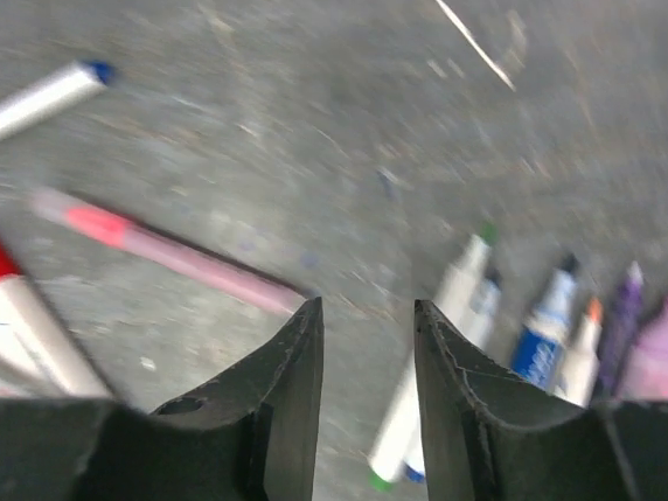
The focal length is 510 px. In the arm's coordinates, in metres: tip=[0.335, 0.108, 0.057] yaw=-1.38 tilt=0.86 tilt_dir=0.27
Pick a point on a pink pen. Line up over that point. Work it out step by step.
Pink pen: pixel (110, 228)
Where the gripper would land: (382, 290)
Error right in the image: about -0.108 m
Error up in the image: about 0.025 m
Image right, in the arm's axes = (cos(yaw), sin(yaw)) = (cos(-1.38), sin(-1.38)) = (0.190, -0.982)
Image up, in the arm's axes = (-sin(yaw), cos(yaw)) = (0.982, 0.190)
Move = error right * image right + error up * image up = -0.108 * (0.190, -0.982) + 0.025 * (0.982, 0.190) = (0.004, 0.111) m
Goal = tip + move = (0.335, 0.108) + (0.004, 0.111) = (0.339, 0.219) m
Distance to move = sqrt(0.004^2 + 0.111^2) = 0.111 m
Lined up to begin with (within 0.02 m)? 0.111 >= 0.02, so no
